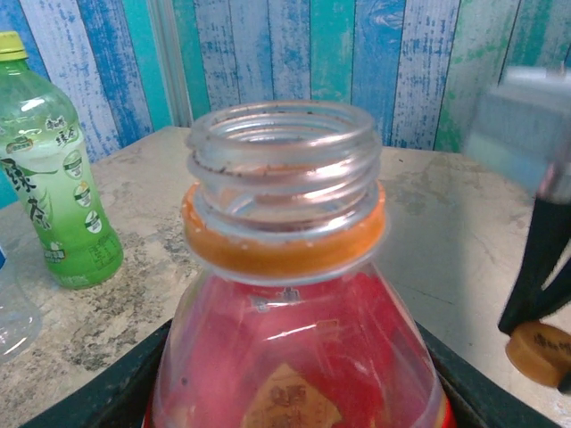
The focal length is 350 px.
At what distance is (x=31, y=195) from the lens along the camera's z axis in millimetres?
282

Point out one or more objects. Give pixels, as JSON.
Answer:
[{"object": "orange ring", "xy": [284, 254]}, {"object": "clear bottle", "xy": [7, 312]}]

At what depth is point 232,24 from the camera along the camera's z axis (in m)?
0.68

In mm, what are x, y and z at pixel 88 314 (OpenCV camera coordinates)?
(-177, 89, 308)

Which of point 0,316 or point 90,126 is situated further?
point 90,126

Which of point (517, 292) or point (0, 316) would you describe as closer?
point (517, 292)

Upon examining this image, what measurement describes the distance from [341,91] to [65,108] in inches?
19.94

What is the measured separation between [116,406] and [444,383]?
0.192 feet

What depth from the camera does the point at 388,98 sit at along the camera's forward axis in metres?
0.64

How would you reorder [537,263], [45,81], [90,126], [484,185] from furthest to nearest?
[90,126], [484,185], [45,81], [537,263]

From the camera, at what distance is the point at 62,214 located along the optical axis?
295 millimetres

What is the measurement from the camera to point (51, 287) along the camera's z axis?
1.112 ft

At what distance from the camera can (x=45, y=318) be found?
0.30m

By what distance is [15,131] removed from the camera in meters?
0.25

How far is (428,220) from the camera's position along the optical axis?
419 millimetres

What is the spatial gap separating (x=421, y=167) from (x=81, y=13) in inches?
23.96

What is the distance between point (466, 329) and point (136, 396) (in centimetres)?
28.3

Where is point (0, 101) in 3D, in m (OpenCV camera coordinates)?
(-0.206, -0.081, 0.247)
